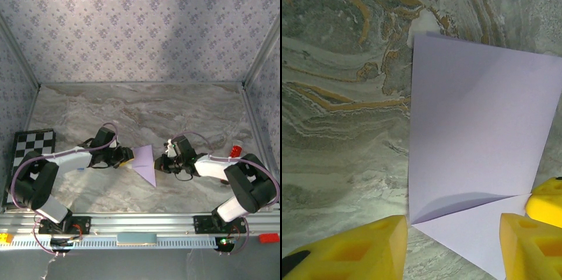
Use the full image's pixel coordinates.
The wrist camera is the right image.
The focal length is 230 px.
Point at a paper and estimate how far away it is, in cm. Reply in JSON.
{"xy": [484, 129], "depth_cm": 15.4}
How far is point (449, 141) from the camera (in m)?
0.14
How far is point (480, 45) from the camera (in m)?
0.13
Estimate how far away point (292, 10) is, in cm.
7.1
